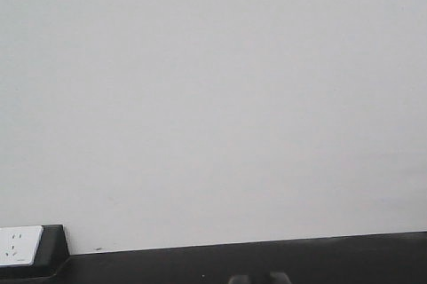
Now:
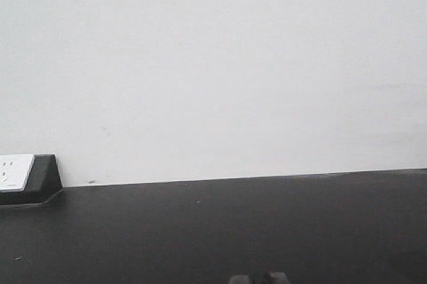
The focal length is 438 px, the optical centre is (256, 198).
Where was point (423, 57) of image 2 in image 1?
[422, 128]
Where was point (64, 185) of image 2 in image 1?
[71, 254]
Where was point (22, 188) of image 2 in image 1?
[31, 263]
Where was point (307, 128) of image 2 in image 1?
[310, 194]
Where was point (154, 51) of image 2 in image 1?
[160, 126]
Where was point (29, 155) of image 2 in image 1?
[38, 227]
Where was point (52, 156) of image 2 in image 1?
[60, 226]
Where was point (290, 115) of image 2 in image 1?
[293, 183]
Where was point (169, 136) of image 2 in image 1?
[174, 204]
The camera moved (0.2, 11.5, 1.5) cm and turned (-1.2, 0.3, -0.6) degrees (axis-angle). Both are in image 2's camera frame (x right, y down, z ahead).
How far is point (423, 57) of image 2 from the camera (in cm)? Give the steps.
Match in image 1: (422, 128)
Lens distortion: small
Corrected for the turn = (422, 128) rotated by (1.2, -0.3, 0.6) degrees = (421, 120)
Parallax in y = 120 − 57 = 63 px
Pixels from centre = 120 − 198 = -78 px
Depth = (focal length × move down − pixels from centre × move ahead) / parallax = (438 × 11.5 − (-78) × 1.5) / 63 = (5037 − (-117)) / 63 = 5154 / 63 = 81.8 cm
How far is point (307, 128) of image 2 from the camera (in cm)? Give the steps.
Match in image 1: (310, 194)
Lens distortion: small
Corrected for the turn = (310, 194) rotated by (1.2, -0.3, 0.6) degrees = (308, 185)
Parallax in y = 185 − 128 = 57 px
Pixels from centre = 185 − 198 = -13 px
Depth = (focal length × move down − pixels from centre × move ahead) / parallax = (438 × 11.5 − (-13) × 1.5) / 57 = (5037 − (-19.5)) / 57 = 5056.5 / 57 = 88.7 cm
